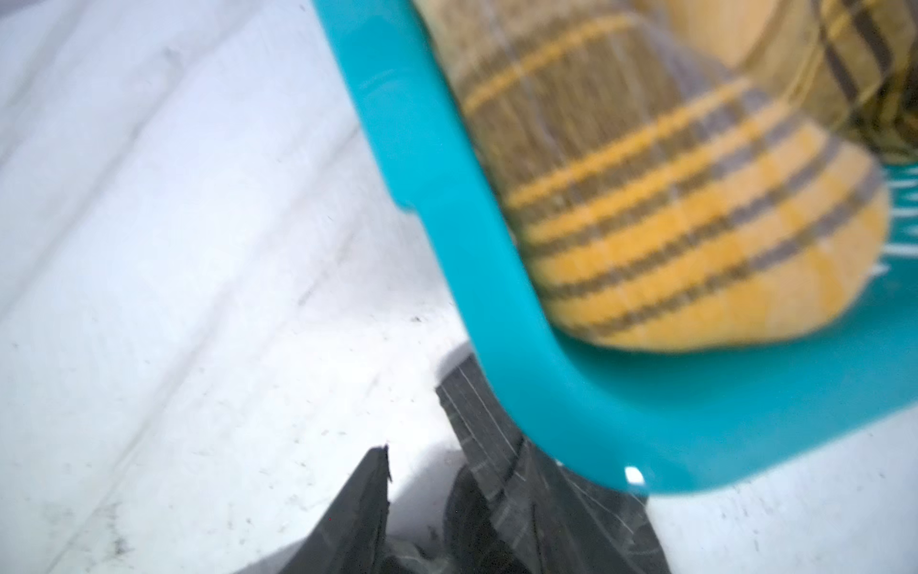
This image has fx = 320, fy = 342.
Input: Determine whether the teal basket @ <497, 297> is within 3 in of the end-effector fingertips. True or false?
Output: True.
